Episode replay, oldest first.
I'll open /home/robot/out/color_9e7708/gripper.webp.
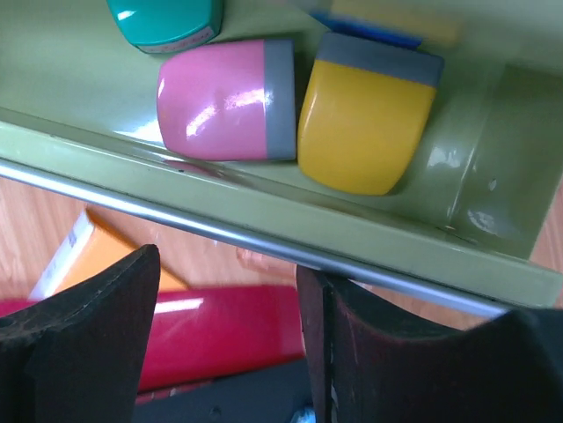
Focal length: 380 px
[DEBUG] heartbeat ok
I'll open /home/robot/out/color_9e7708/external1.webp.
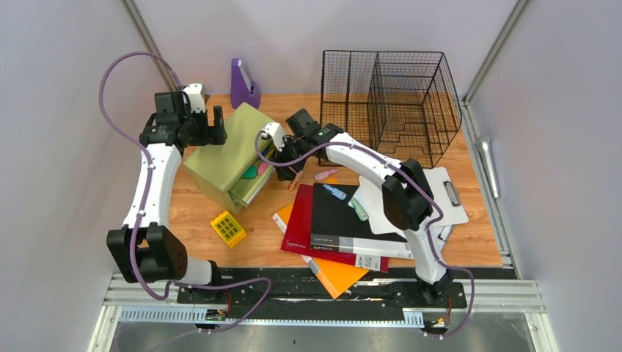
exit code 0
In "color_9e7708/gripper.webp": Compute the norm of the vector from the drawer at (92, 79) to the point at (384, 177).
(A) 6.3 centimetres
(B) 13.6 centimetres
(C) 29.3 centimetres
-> B
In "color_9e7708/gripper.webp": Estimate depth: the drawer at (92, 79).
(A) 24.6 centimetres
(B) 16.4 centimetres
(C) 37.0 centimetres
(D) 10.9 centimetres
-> B
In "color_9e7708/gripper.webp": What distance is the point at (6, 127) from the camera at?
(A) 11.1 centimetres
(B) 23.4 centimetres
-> A
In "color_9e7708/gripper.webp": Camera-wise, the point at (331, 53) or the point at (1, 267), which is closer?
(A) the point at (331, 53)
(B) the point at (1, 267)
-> A
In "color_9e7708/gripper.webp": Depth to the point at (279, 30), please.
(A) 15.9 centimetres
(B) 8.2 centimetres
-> A
